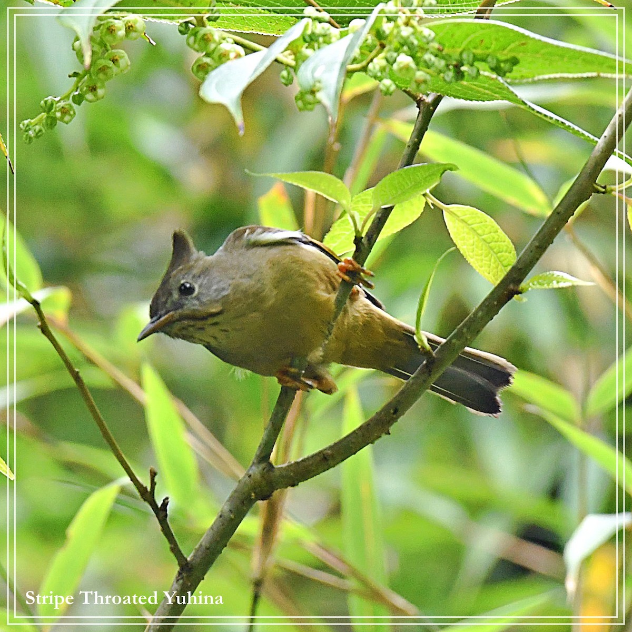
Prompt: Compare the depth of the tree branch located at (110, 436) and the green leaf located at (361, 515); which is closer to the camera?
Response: The tree branch is nearer the lens.

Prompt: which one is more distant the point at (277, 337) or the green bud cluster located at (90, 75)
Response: It's the point at (277, 337).

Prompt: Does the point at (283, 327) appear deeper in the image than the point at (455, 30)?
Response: Yes.

